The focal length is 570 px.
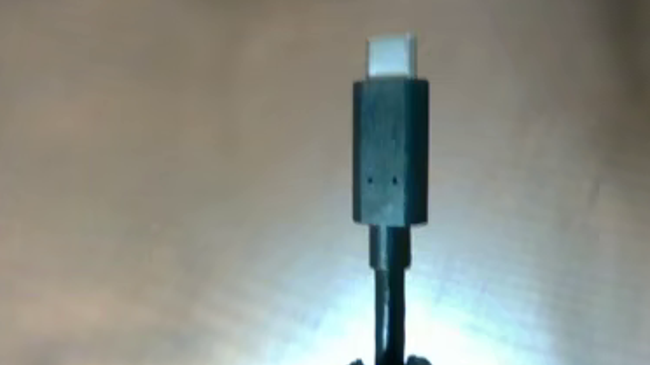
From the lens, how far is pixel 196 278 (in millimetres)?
241

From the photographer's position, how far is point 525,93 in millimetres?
186

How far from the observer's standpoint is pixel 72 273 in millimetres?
269

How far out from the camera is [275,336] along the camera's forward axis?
22.7cm

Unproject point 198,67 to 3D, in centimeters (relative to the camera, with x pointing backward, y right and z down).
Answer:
(-23.9, -5.1, -4.7)

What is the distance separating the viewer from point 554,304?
0.600 feet

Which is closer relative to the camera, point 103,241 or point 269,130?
point 269,130

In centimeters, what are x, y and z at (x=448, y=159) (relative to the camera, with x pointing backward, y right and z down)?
(-19.7, 4.4, -0.8)

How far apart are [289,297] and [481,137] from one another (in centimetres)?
9.6

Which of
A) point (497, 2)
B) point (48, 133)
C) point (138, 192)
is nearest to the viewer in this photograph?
point (497, 2)

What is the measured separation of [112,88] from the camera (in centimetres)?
25.7

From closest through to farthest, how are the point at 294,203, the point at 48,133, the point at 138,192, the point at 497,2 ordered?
the point at 497,2, the point at 294,203, the point at 138,192, the point at 48,133

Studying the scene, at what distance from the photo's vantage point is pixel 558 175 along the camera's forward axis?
18.2cm

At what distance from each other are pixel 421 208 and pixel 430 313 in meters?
0.118

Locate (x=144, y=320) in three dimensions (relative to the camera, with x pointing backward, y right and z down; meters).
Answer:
(-0.253, -0.079, 0.061)

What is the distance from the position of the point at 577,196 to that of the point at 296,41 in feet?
0.386

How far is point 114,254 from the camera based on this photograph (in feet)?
0.849

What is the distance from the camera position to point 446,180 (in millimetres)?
198

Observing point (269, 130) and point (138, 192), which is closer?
point (269, 130)

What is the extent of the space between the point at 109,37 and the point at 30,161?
73 millimetres

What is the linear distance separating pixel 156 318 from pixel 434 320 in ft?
0.404

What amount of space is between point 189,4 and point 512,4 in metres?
0.130

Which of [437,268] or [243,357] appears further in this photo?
[243,357]
